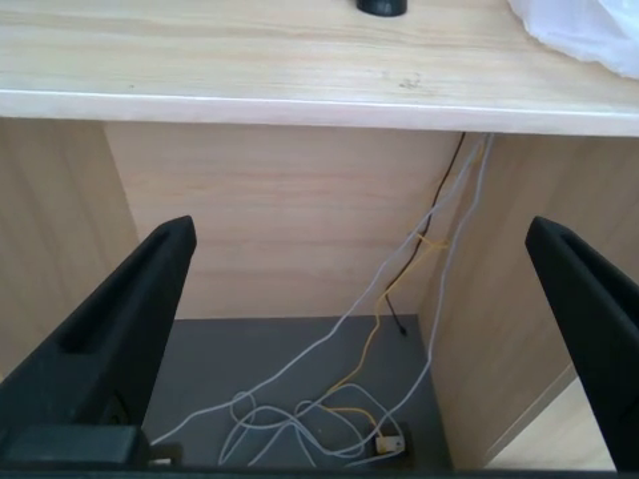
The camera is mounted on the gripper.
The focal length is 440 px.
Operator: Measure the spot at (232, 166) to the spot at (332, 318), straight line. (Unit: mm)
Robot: 556 mm or so.
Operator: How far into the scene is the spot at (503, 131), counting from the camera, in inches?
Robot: It's roughly 13.5 in from the lens.
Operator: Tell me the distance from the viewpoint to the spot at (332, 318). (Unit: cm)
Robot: I'd say 124.6 cm.
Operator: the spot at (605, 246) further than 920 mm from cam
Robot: no
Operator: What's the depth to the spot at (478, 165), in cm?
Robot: It's 88.7 cm away.
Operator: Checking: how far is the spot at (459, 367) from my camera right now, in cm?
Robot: Depth: 99.5 cm.
